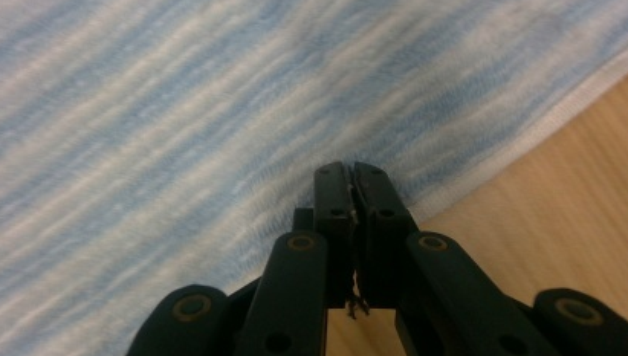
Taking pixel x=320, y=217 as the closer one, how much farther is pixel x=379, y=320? Measured from the camera, pixel x=379, y=320 sits behind pixel x=320, y=217 by 4.0 cm.
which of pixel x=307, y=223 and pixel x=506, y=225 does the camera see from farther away Given pixel x=307, y=223 and pixel x=506, y=225, the farther one from the lens is pixel x=506, y=225.
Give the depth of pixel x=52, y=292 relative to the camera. Along the camera's viewing axis, pixel x=52, y=292 is 10.7 cm out.
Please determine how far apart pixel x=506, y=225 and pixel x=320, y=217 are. The 3D distance between pixel x=506, y=225 and pixel x=320, y=217 comes to 8.0 cm.
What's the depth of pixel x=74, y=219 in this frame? The camera is separated from pixel x=74, y=219 by 10.6 cm.
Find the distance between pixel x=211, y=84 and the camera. The camera is separated from pixel x=211, y=84 by 10.8 cm.
